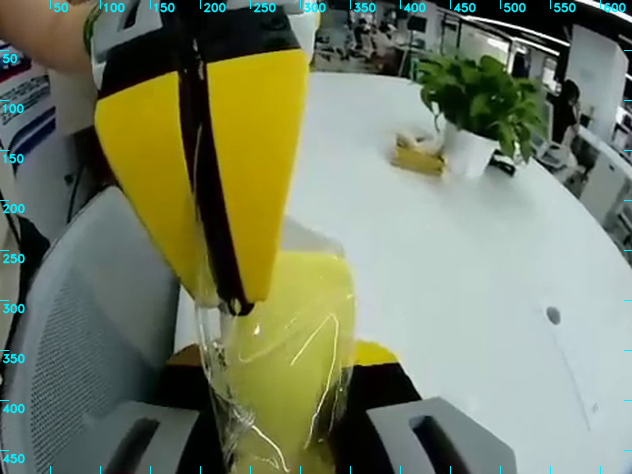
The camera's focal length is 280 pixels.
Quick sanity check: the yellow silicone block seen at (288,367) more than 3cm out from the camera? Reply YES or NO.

YES

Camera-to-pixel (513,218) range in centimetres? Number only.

54.6

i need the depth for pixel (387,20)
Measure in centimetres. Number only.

415.9

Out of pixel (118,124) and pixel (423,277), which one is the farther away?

pixel (423,277)

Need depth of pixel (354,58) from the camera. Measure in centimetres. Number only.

453.5

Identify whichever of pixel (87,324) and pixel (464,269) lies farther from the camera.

pixel (464,269)

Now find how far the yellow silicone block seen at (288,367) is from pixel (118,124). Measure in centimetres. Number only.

7.8

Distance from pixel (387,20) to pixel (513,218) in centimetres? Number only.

564.2

